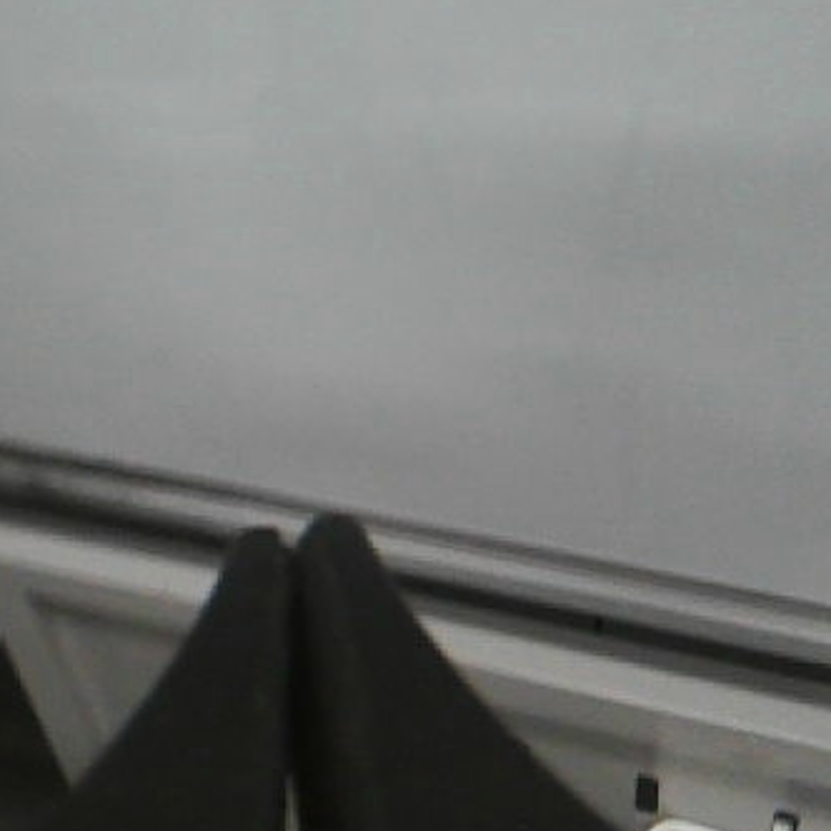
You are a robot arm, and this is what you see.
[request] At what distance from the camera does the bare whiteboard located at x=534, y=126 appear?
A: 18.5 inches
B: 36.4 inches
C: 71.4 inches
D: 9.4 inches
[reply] D: 9.4 inches
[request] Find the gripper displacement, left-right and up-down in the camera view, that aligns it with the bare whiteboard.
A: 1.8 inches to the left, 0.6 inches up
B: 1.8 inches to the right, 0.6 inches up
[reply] B: 1.8 inches to the right, 0.6 inches up
